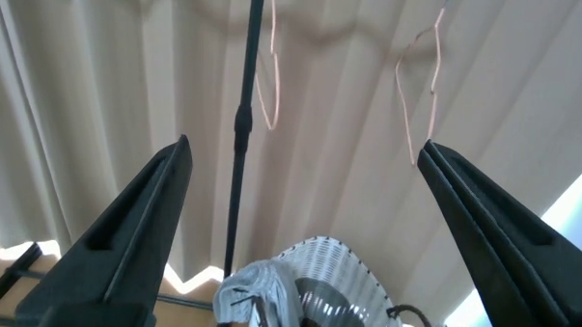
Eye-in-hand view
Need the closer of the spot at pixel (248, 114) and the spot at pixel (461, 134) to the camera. spot at pixel (248, 114)
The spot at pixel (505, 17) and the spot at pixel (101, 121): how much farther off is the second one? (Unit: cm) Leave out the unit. 16.1
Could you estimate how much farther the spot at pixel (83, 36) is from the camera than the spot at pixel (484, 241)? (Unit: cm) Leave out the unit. 54.2
